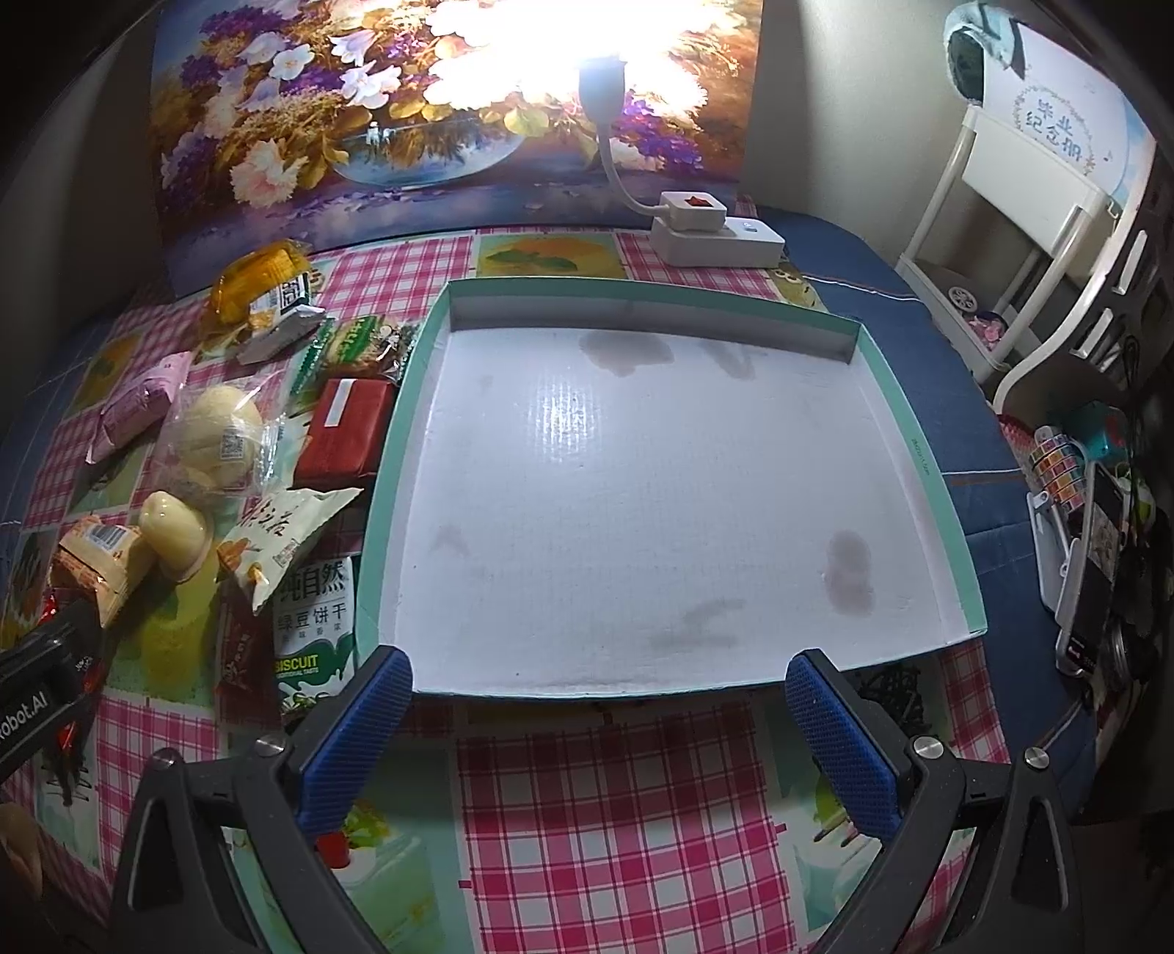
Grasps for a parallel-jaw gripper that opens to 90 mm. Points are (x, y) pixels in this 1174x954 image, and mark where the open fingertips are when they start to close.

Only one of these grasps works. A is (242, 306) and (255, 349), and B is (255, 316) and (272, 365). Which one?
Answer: B

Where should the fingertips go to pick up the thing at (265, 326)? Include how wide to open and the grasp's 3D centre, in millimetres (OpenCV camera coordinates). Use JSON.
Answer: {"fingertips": [[236, 347], [339, 300]], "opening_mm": 89, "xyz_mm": [-226, -141, 250]}

